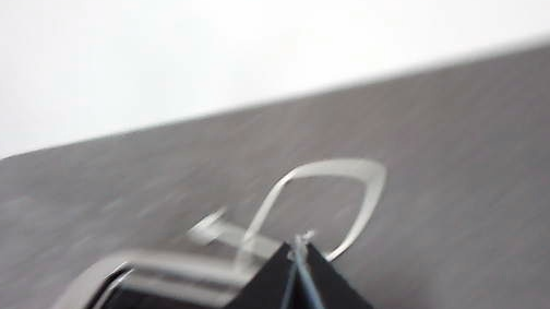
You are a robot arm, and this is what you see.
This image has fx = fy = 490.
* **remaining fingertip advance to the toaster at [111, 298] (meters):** 0.229
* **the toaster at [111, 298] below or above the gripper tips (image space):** below
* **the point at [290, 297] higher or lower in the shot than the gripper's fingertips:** lower
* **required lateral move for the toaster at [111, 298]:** left
